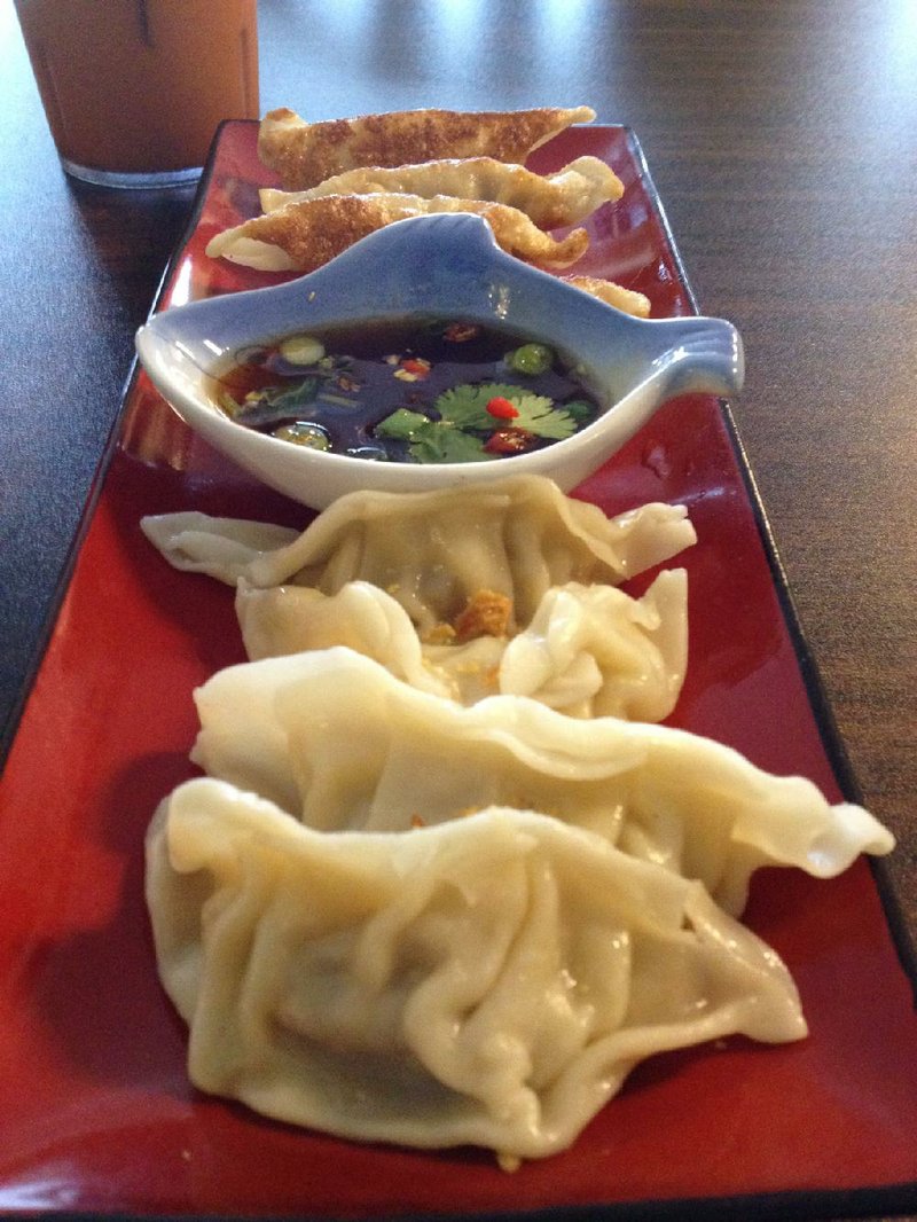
So how long's the fish-shaped sauce dish at pixel column 460, row 409 in m? No need to be exact. Leave out the unit. 0.11
Report the point-to-point distance between the fish-shaped sauce dish at pixel column 460, row 409 and the blue ceramic dish at pixel column 440, row 291. Give it in m. No need to be exact. Leave out the unit. 0.04
Length of the blue ceramic dish at pixel column 440, row 291 in m? No need to be exact. Leave out the unit. 0.11
